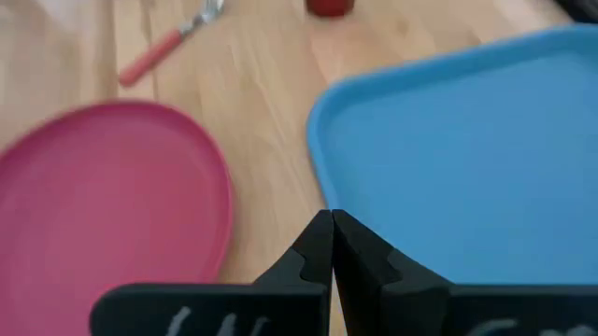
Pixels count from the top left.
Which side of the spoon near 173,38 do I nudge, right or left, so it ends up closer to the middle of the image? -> left
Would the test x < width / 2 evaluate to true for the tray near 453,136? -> no
